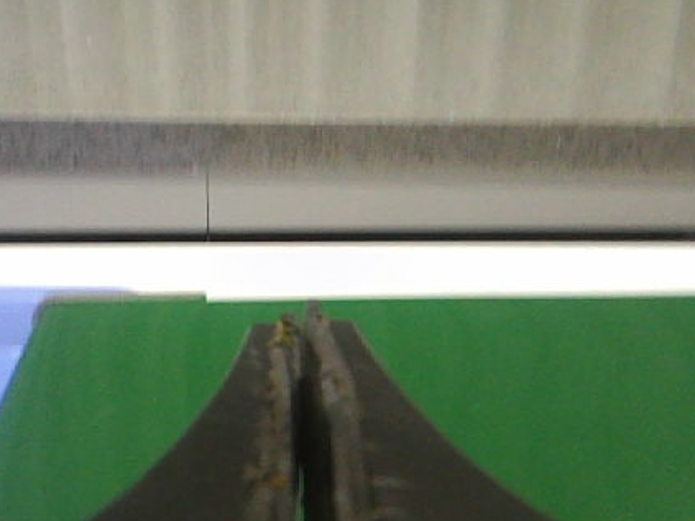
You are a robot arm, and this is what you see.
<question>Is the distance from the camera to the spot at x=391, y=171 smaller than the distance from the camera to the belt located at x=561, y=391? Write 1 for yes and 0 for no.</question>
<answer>0</answer>
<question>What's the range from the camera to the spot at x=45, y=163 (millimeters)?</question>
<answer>I'd estimate 527 millimeters.</answer>
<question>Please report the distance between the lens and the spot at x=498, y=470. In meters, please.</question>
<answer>That's 0.292 meters.</answer>
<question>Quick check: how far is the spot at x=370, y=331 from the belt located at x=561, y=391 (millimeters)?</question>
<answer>Roughly 82 millimeters in a straight line.</answer>
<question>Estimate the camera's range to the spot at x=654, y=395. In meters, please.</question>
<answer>I'd say 0.334 meters.</answer>
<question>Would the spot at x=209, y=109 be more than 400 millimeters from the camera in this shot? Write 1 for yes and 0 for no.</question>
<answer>1</answer>
